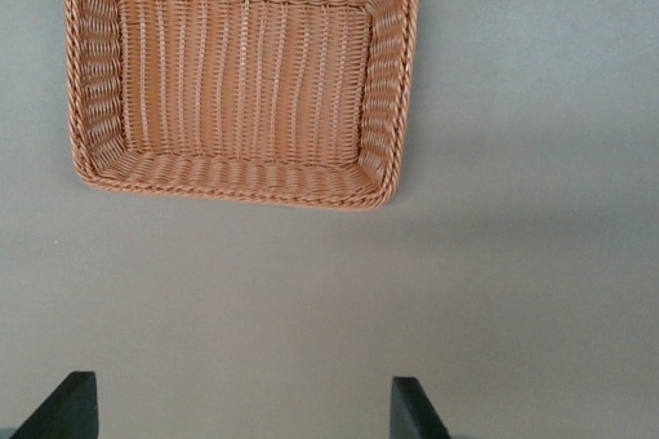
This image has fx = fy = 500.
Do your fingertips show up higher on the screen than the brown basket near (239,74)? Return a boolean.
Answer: false
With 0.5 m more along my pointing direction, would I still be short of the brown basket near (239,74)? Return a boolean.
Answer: false
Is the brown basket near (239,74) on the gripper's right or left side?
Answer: left
